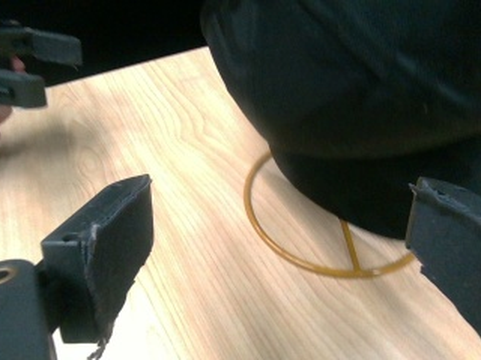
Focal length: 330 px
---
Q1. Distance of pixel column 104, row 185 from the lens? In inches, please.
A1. ~12.2 inches

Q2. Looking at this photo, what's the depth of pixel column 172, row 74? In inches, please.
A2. ~17.9 inches

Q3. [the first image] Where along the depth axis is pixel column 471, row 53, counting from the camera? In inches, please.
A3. ~5.1 inches

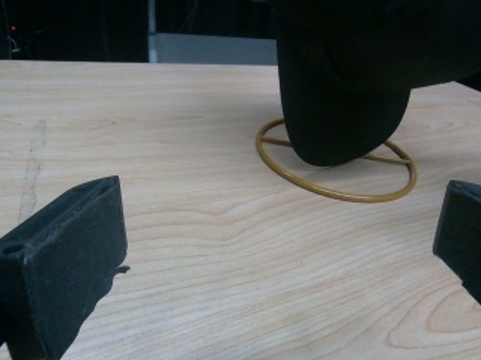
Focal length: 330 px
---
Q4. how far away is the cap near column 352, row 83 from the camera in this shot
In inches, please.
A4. ~9.3 inches

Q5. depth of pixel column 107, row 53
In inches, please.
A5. ~66.1 inches

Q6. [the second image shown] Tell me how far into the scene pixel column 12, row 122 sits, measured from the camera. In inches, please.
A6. ~12.2 inches

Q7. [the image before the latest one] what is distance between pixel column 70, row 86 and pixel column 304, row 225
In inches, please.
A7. ~14.5 inches

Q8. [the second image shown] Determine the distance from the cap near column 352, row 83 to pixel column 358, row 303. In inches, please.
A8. ~6.0 inches

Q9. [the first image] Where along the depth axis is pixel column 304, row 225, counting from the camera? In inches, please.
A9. ~10.6 inches

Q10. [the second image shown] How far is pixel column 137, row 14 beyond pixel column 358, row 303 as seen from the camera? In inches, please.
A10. ~56.0 inches

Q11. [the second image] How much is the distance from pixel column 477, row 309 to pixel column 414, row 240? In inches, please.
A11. ~2.3 inches

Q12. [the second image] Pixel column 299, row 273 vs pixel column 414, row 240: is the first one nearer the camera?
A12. Yep

